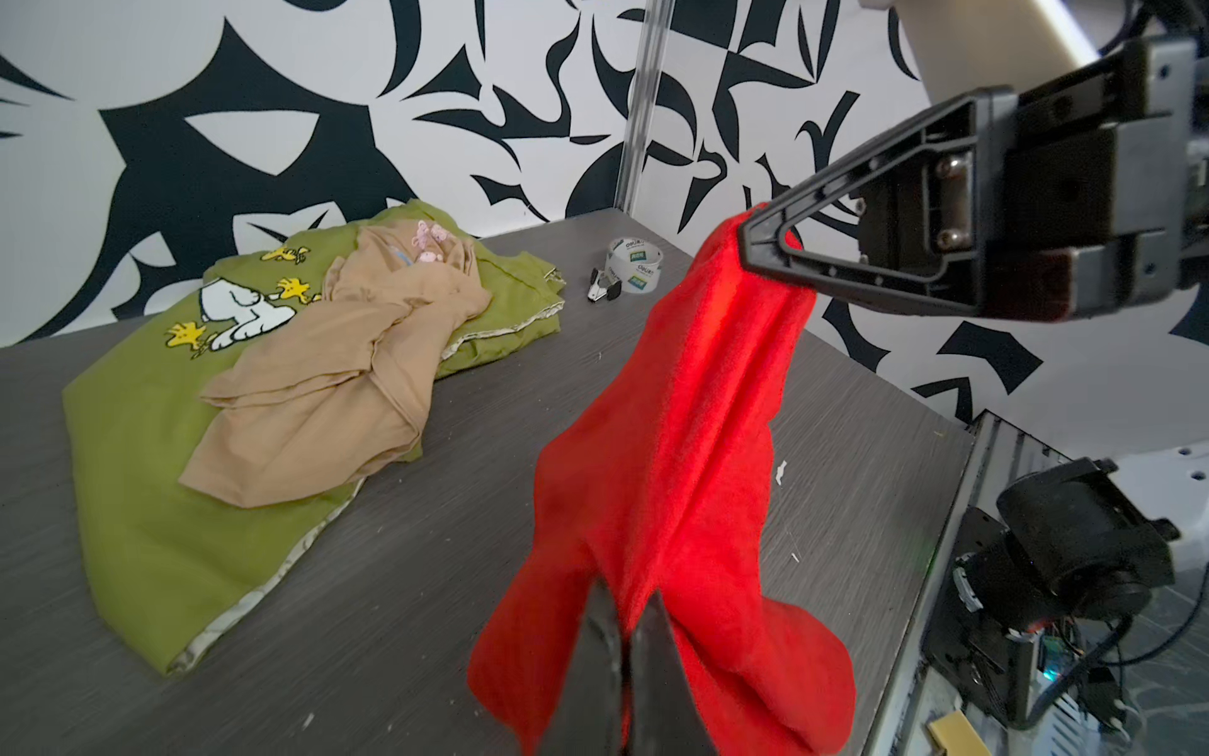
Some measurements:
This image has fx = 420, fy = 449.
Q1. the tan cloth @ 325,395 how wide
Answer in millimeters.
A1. 160mm

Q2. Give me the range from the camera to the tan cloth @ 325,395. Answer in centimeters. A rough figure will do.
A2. 37cm

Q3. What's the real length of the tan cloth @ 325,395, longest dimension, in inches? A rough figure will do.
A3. 13in

